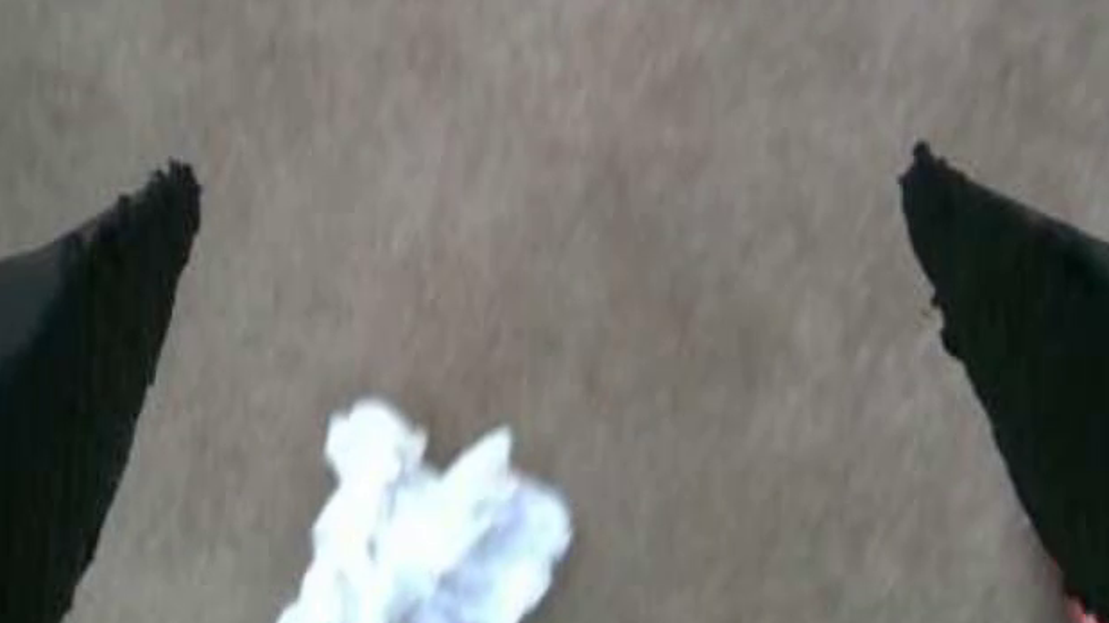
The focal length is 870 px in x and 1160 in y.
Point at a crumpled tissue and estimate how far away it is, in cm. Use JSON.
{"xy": [423, 566], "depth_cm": 28.9}
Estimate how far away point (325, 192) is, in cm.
34.3
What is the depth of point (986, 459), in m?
0.32
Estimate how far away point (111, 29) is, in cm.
35.9
